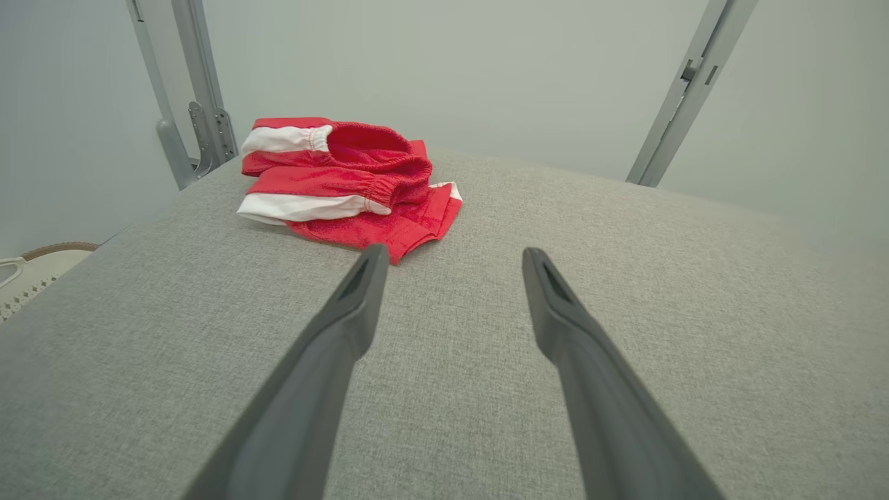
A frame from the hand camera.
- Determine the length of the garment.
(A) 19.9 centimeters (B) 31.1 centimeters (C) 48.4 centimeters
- A
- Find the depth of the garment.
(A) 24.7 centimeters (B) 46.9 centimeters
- A
